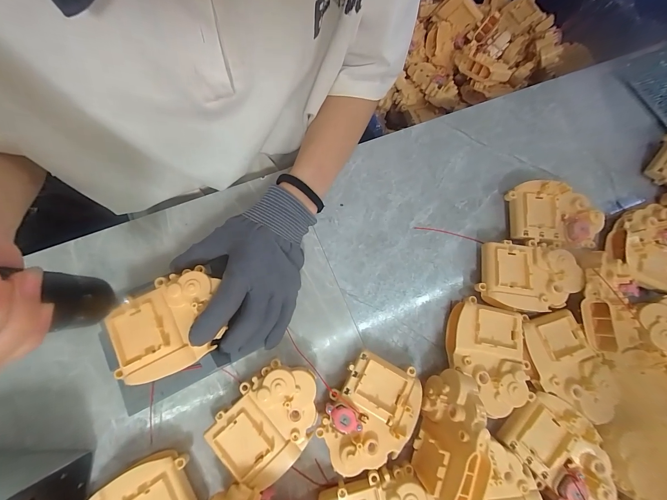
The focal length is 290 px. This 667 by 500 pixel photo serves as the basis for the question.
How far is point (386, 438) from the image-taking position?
0.825 ft

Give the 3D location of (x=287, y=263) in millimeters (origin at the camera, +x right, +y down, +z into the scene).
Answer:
(-42, 13, 265)

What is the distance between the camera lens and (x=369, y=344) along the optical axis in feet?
0.97

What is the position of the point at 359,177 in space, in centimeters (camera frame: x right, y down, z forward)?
(3.1, -8.7, 34.2)

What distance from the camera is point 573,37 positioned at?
0.54 meters

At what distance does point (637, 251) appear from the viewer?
1.045 ft

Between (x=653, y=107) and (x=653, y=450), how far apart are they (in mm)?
474

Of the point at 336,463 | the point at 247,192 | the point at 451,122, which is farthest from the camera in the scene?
the point at 451,122

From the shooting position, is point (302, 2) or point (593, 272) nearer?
point (302, 2)

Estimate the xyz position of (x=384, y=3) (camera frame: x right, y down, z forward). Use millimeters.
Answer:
(44, -212, 247)

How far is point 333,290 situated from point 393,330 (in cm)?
7.6

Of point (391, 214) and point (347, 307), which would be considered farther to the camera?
point (391, 214)

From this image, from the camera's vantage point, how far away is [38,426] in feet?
0.84

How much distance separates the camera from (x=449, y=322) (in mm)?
298

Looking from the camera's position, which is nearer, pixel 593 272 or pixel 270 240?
pixel 270 240

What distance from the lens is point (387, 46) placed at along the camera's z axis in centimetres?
27.4

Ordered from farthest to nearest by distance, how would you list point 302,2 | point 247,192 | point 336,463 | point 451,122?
point 451,122, point 247,192, point 336,463, point 302,2

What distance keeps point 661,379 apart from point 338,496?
334mm

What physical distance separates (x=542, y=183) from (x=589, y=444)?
0.26m

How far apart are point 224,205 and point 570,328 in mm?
387

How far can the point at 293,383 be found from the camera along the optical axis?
0.25 meters

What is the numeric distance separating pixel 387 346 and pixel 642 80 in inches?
22.26

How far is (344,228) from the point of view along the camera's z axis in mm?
324
